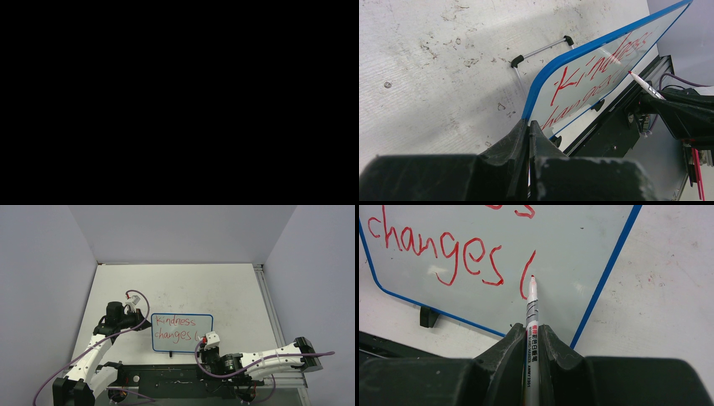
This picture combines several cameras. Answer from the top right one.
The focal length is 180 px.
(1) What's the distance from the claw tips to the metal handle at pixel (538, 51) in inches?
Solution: About 8.3 in from the metal handle at pixel (538, 51).
